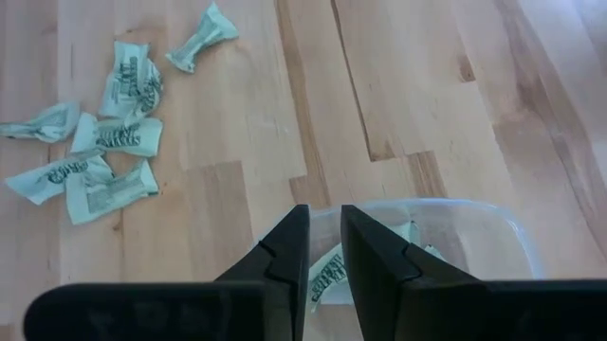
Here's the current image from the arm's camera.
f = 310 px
Prompt: With left and right reversed by mistake, which of the green-white packet seen at (215, 29) or the green packet seen at (98, 197) would be picked as 'the one on the left'?
(A) the green-white packet
(B) the green packet
Response: A

Prompt: To close the gap between the green-white packet seen at (215, 29) and the green packet seen at (98, 197) by moving only the green packet seen at (98, 197), which way should the arm slide it in the image, right or left?
(A) right
(B) left
Response: A

